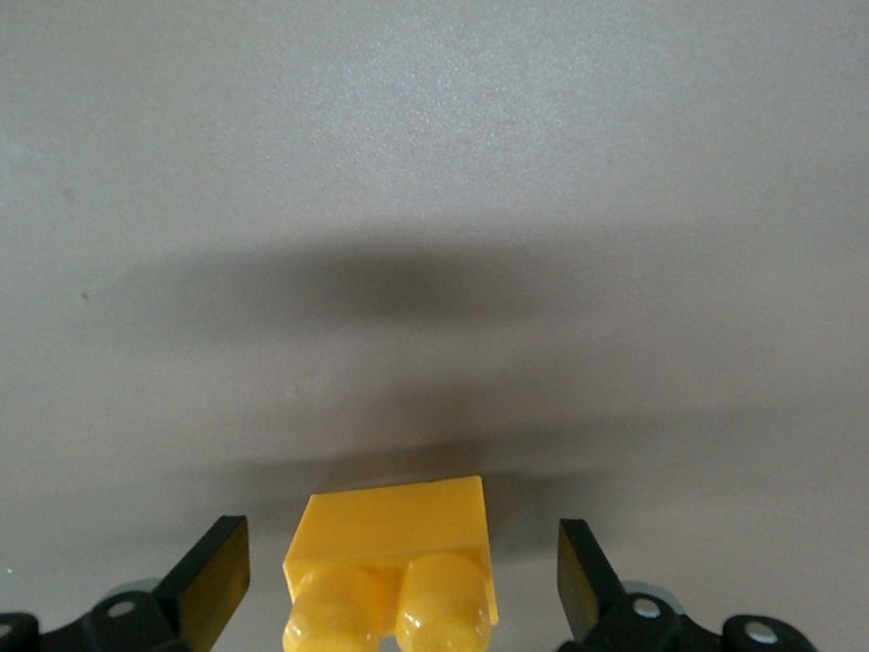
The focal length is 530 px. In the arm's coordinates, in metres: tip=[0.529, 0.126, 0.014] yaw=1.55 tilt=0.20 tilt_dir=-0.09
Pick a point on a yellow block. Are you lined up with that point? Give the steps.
Yellow block: at (394, 568)
Going straight down, the gripper lands at: (405, 530)
Gap right in the image ≈ -0.003 m
Gap up in the image ≈ -0.006 m
Image right, in the arm's axes = (cos(yaw), sin(yaw)) = (cos(1.55), sin(1.55)) = (0.021, 1.000)
Image up, in the arm's axes = (-sin(yaw), cos(yaw)) = (-1.000, 0.021)
Move = gap right * image right + gap up * image up = -0.003 * (0.021, 1.000) + (-0.006) * (-1.000, 0.021) = (0.006, -0.003) m
New position = tip + move = (0.529, 0.126) + (0.006, -0.003) = (0.535, 0.123) m
Distance to move = sqrt(0.006^2 + (-0.003)^2) = 0.007 m
Lined up (within 0.02 m)? 0.007 < 0.02, so yes
